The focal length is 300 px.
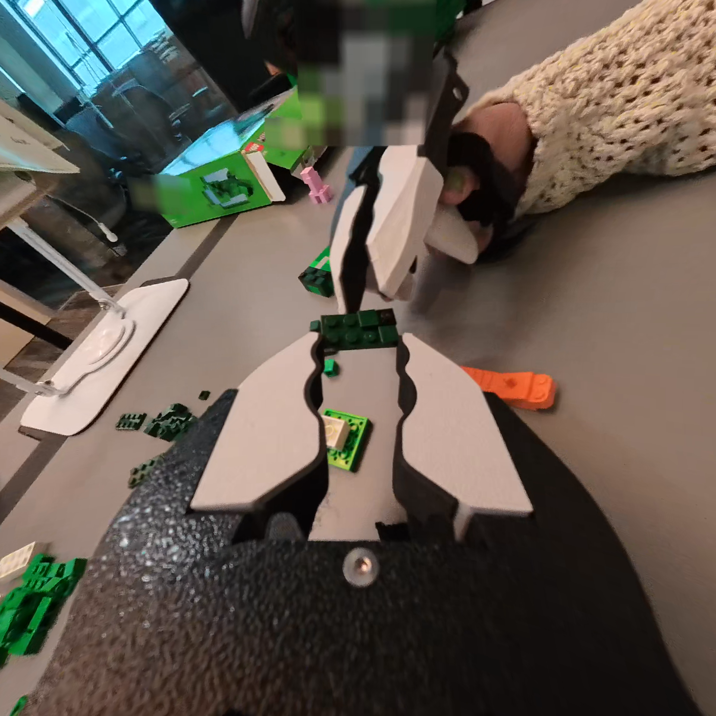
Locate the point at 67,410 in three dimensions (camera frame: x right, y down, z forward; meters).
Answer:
(-0.326, 0.059, 0.336)

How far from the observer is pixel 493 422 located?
83 mm

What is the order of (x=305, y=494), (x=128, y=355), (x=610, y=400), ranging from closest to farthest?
(x=305, y=494) → (x=610, y=400) → (x=128, y=355)

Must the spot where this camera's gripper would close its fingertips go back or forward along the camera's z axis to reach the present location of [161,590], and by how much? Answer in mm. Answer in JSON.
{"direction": "back", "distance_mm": 94}

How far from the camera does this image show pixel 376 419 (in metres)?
0.185

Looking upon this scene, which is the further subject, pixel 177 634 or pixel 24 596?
pixel 24 596

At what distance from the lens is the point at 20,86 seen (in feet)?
12.877

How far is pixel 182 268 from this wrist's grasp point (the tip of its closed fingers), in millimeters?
424

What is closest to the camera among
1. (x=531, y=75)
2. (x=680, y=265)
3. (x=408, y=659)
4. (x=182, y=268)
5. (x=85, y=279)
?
(x=408, y=659)

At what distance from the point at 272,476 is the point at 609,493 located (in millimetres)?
139

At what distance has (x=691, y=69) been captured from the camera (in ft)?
0.531

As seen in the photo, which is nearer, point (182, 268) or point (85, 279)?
point (85, 279)

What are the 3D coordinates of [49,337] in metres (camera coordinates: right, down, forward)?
(-1.202, -0.079, 1.171)

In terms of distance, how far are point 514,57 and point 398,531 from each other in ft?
1.925

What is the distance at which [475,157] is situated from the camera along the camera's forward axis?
0.475ft

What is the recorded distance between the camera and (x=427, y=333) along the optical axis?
0.680ft

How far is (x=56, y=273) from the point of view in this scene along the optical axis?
3328mm

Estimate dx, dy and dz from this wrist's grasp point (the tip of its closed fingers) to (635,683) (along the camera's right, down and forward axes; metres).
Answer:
(0.036, 0.051, -0.105)

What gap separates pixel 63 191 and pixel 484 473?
3.578 metres

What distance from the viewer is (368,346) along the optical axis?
0.129 meters

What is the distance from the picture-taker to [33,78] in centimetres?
392.8

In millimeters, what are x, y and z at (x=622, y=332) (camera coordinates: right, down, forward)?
(138, -13, 157)

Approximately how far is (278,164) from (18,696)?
19.95 inches

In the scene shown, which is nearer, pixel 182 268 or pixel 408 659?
pixel 408 659

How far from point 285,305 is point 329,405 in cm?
13.2

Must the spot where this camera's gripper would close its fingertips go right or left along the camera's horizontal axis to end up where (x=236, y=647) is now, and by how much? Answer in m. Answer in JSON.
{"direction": "left", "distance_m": 0.017}

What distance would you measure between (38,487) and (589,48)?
1.769 feet
